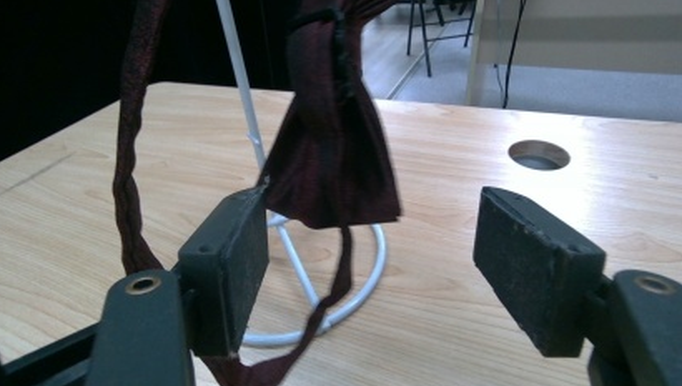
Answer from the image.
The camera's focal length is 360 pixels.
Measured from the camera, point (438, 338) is 0.19 m away.
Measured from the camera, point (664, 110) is 1.56 m away.
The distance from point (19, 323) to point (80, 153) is 0.23 m.
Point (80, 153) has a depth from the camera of 0.41 m.
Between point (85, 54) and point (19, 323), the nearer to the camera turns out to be point (19, 323).
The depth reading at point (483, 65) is 1.40 m.
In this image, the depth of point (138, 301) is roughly 0.06 m.
